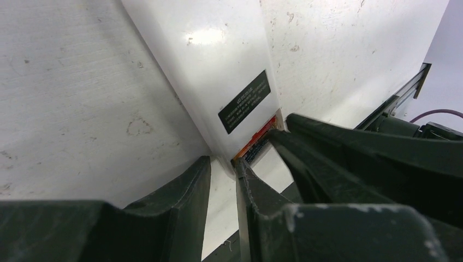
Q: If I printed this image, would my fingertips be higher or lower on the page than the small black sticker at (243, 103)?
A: lower
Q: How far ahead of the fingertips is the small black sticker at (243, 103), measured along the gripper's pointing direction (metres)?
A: 0.012 metres
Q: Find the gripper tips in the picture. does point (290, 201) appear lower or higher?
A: lower
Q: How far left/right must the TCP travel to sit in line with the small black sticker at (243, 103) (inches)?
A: 0.5 inches to the right
